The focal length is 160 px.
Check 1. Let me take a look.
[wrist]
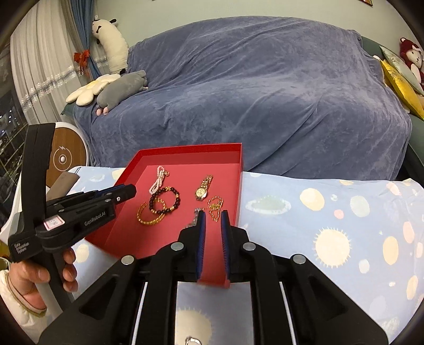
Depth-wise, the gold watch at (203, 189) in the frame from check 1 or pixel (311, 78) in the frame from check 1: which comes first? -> the gold watch at (203, 189) in the frame from check 1
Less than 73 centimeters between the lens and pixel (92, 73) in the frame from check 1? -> no
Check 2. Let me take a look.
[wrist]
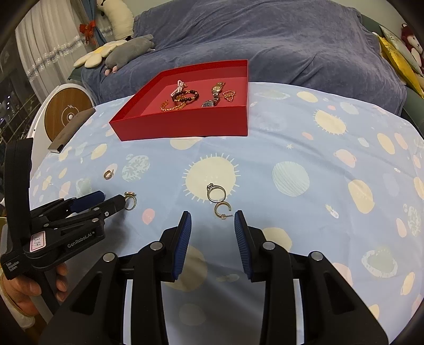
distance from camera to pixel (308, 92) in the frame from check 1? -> roughly 59.1 centimeters
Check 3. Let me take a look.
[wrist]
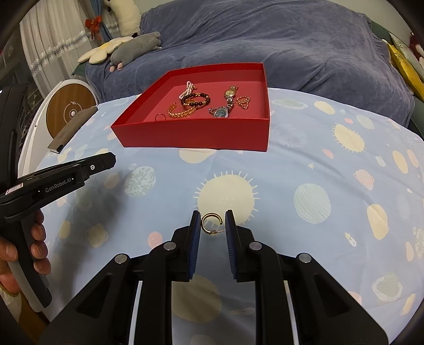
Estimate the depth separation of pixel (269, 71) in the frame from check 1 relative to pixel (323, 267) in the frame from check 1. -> roughly 61.9 centimeters
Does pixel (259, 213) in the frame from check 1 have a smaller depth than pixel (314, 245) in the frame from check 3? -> no
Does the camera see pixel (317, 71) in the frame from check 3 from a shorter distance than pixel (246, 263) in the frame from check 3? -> no
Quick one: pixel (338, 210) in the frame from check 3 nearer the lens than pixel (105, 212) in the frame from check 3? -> yes
